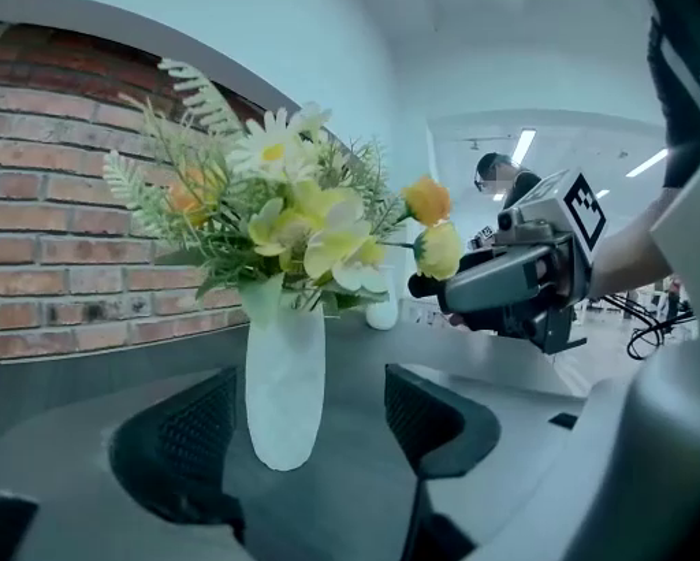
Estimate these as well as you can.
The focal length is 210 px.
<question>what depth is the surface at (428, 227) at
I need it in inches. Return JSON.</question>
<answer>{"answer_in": 5.5}</answer>
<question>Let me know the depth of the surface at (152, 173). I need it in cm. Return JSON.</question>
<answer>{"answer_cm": 29.4}</answer>
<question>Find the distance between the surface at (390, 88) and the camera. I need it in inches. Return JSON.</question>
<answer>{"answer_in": 48.3}</answer>
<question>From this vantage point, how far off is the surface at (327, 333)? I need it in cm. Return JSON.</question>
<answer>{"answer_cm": 60.6}</answer>
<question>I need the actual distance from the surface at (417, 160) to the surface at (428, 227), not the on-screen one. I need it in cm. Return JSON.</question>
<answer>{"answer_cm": 153.6}</answer>
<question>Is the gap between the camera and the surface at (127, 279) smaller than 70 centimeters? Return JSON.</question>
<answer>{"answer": true}</answer>
